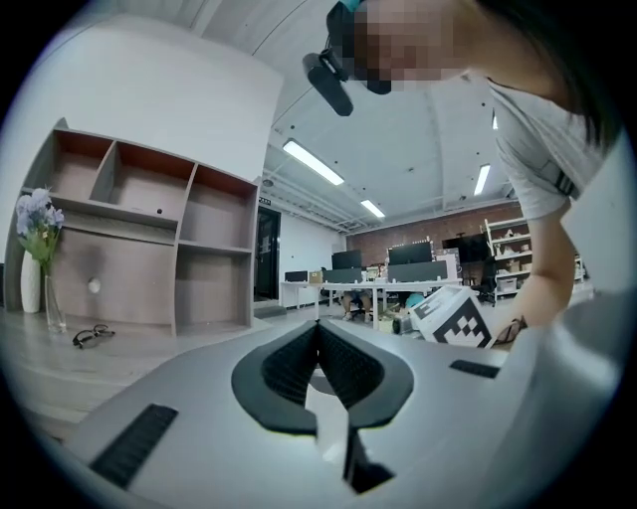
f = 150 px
### What's the camera depth reading for the point at (279, 136)? Tell me briefly.
It's 1.82 m away.

### depth of the point at (260, 294)
Tell me briefly.
Depth: 3.61 m.

### In terms of distance to the camera, which is greater: the point at (239, 325) or the point at (381, 125)? Tell me briefly.
That's the point at (381, 125).

